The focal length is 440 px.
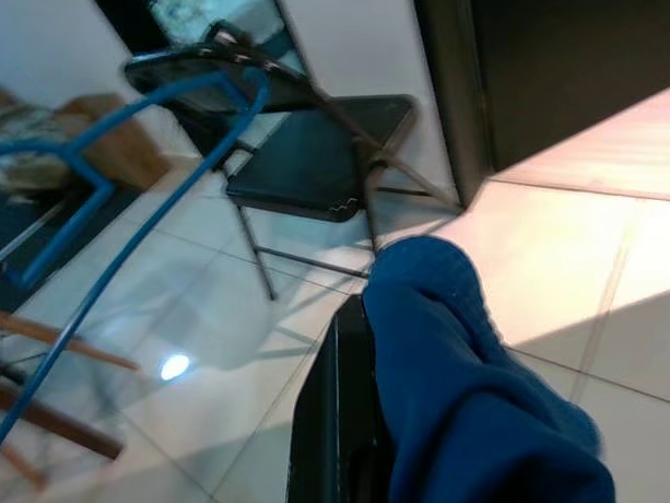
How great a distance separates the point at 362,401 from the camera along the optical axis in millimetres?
68

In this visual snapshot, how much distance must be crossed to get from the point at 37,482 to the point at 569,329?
4.270 ft

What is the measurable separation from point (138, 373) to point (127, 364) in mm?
39

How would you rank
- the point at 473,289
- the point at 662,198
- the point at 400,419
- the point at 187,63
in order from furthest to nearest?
the point at 662,198 > the point at 187,63 > the point at 473,289 > the point at 400,419

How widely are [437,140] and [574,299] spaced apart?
17.64 inches

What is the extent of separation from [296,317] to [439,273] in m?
1.08

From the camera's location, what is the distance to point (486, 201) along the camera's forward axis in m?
1.15

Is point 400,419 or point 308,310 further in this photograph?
point 308,310

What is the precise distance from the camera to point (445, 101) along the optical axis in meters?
0.94

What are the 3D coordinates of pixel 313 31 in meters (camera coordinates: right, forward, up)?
(-0.049, 0.978, 0.488)

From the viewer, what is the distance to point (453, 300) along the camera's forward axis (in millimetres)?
94

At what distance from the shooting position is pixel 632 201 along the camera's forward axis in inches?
39.30

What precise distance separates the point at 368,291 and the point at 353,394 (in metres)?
0.03

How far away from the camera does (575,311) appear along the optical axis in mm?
900

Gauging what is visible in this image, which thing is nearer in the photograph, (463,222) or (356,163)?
(356,163)

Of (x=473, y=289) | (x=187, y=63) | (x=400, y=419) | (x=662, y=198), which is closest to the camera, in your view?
(x=400, y=419)

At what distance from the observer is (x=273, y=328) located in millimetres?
1171

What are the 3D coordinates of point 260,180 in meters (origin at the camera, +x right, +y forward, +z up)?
(-0.161, 0.955, 0.152)

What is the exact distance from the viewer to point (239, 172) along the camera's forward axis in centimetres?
101.2

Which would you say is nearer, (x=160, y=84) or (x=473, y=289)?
(x=473, y=289)

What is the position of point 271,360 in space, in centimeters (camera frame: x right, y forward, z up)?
(-15.8, 110.5, -26.9)

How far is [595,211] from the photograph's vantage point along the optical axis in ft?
3.34

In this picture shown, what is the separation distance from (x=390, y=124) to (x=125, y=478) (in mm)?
1003
